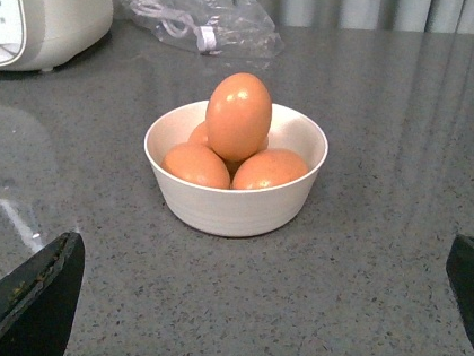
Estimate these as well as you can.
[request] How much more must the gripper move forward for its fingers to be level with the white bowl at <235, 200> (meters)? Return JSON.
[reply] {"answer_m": 0.124}
